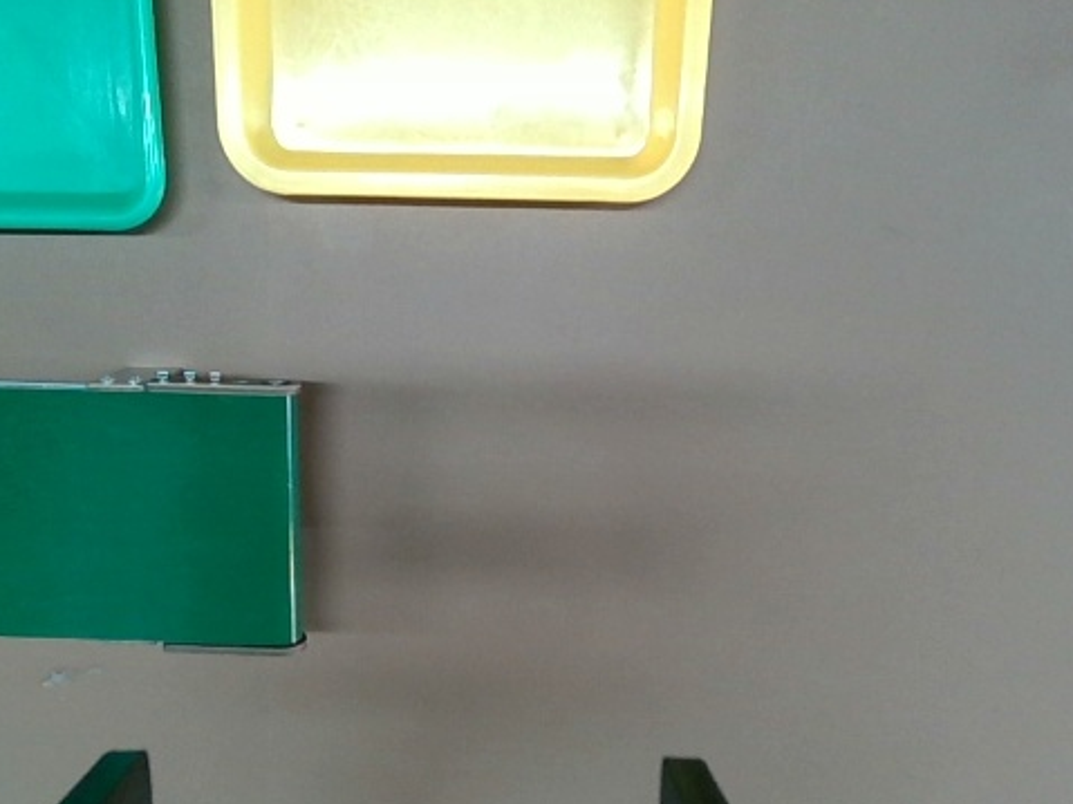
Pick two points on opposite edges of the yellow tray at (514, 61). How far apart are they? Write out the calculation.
True span ≈ 26.6 cm
Edges: (216, 62), (706, 62)
Span in pixels = 706 - 216 = 490 px
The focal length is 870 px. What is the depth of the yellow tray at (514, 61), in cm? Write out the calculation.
Distance from the camera = focal length · true span / span in pixels = 870 · 26.6 / 490 = 47.2 cm
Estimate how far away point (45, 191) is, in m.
0.508
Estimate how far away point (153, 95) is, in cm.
48.2
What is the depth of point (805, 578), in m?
0.566
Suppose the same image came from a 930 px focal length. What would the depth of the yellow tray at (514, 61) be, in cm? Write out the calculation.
Distance from the camera = focal length · true span / span in pixels = 930 · 26.6 / 490 = 50.5 cm
